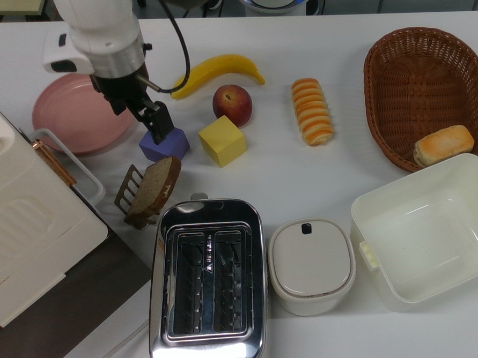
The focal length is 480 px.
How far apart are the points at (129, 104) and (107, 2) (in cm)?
20.4
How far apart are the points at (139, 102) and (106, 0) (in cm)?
19.1
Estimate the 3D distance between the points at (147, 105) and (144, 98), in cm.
1.4
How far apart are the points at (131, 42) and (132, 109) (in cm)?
13.8
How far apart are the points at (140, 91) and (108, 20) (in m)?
0.147
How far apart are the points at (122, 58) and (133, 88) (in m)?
0.069
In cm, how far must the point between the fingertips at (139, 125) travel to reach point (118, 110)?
4.5
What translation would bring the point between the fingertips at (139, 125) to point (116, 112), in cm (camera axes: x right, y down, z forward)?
-4.0, -2.1, 0.0
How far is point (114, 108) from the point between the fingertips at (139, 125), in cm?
4.8
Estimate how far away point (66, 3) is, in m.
0.532
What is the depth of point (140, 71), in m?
0.673
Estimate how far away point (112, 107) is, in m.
0.796
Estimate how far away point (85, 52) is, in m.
0.600
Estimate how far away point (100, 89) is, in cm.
68.5
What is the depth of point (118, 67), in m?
0.626
